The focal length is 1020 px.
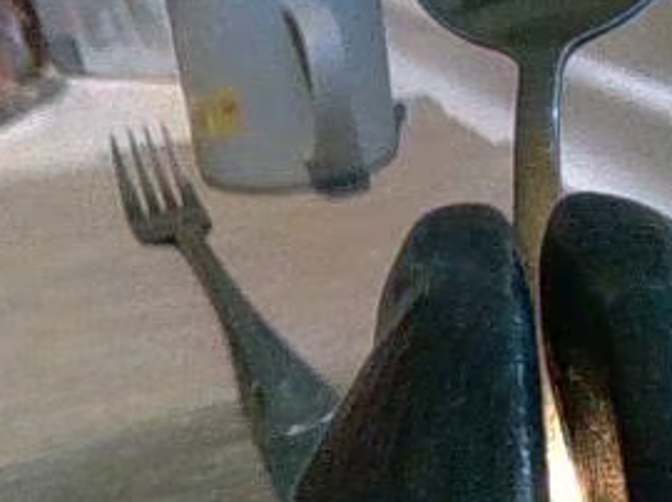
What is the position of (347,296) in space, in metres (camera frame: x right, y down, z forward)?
(0.003, 0.012, 0.276)

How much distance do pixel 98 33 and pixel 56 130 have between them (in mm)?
106

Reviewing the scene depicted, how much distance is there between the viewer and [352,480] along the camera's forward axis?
67mm

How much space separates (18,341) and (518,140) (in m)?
0.194

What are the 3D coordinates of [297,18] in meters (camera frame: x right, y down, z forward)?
(-0.013, -0.077, 0.328)

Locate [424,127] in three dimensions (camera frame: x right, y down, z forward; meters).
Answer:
(0.035, -0.050, 0.404)

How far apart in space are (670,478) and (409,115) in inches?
14.49

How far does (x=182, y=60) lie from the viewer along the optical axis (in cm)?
35.4

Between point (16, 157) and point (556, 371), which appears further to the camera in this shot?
point (16, 157)

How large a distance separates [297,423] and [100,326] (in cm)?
7.1

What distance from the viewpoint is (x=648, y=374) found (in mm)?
67

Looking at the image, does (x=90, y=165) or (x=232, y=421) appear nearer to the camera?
(x=232, y=421)

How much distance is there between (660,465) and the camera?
0.062m

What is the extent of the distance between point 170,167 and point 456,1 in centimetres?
28.9

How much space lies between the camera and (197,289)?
294 mm

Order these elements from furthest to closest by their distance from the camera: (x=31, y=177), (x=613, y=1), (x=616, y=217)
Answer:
1. (x=31, y=177)
2. (x=613, y=1)
3. (x=616, y=217)

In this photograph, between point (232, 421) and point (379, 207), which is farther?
point (379, 207)

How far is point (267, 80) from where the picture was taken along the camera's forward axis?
0.339 metres

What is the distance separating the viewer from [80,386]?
0.254 meters

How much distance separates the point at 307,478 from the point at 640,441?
0.92 inches

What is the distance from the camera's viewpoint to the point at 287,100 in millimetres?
341

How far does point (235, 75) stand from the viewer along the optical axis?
0.341 m

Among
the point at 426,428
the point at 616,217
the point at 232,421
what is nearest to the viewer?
the point at 426,428
